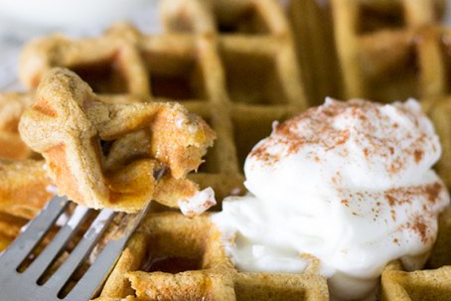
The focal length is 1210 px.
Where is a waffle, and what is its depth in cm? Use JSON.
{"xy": [128, 151], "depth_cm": 32.5}
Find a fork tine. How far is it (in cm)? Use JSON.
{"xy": [101, 266], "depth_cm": 32.3}
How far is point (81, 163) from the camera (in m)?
0.309
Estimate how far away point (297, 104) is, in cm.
37.5
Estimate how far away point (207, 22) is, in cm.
39.7
